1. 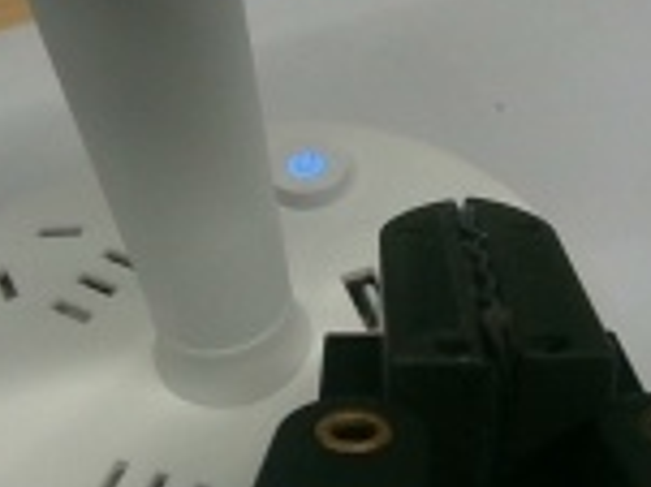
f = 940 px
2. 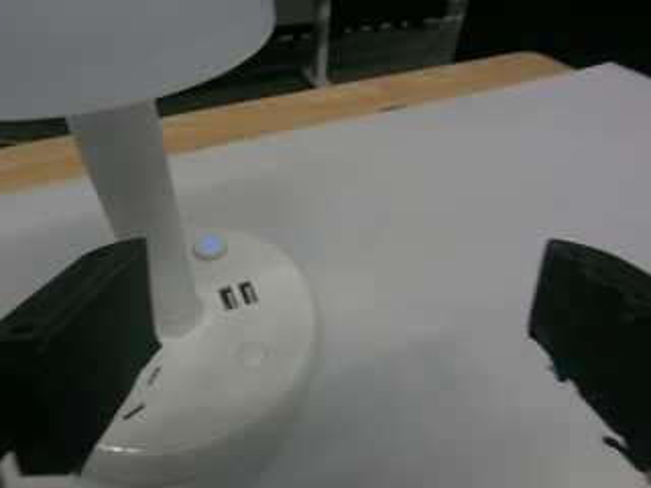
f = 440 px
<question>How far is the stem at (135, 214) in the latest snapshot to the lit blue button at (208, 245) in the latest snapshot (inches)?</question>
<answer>3 inches.</answer>
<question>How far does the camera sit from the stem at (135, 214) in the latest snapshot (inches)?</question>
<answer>5 inches.</answer>
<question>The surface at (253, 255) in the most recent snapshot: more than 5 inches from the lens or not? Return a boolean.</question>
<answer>True</answer>
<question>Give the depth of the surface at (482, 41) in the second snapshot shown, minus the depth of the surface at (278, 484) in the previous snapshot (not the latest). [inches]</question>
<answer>41 inches.</answer>
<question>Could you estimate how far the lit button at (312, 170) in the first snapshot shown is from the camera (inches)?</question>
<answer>7 inches.</answer>
